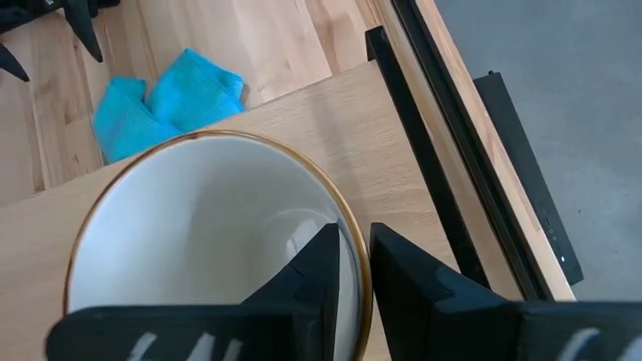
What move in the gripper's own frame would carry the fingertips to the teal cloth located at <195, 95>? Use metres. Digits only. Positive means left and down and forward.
(+0.166, -0.016, +0.298)

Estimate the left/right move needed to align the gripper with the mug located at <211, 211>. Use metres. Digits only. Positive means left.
+0.056

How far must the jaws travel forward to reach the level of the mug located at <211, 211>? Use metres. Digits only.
0.021

